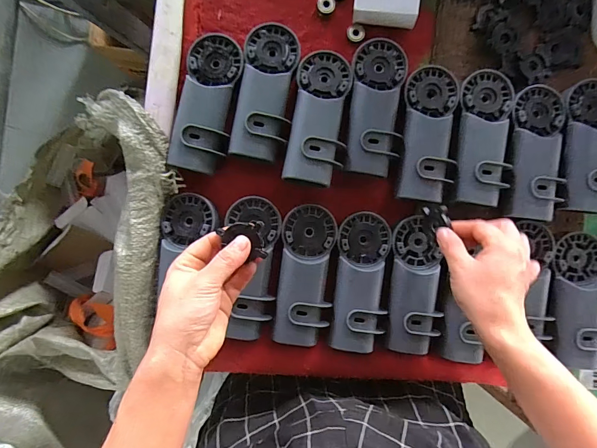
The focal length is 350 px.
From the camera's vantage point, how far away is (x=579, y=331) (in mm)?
408

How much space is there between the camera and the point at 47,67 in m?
1.041

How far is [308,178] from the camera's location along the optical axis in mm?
388

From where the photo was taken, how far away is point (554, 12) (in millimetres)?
425

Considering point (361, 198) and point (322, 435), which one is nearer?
point (322, 435)

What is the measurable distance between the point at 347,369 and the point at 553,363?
0.218 meters

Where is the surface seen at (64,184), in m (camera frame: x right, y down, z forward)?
(-0.404, -0.069, 0.597)

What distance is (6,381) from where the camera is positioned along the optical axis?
529 millimetres

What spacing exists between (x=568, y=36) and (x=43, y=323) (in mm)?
837

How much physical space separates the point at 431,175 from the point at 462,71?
0.492 ft

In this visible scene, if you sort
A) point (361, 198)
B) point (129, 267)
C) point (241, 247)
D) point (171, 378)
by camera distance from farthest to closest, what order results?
point (361, 198), point (129, 267), point (241, 247), point (171, 378)

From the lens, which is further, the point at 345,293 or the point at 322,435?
the point at 345,293

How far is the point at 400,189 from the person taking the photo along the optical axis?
0.407 meters

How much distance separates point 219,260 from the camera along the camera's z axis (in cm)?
29.2

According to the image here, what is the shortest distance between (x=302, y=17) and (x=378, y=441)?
0.480 meters

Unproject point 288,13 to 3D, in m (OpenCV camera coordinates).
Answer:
(-0.013, -0.265, 0.435)

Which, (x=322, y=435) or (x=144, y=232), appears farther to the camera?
(x=144, y=232)

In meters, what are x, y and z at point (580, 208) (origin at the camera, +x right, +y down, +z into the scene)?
(0.339, -0.019, 0.415)

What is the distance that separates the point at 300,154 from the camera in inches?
15.07

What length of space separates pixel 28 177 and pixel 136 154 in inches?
9.61

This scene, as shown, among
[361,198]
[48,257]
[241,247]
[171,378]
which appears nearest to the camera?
[171,378]

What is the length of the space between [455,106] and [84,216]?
0.583 m

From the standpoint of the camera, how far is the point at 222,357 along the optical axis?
38.8 cm
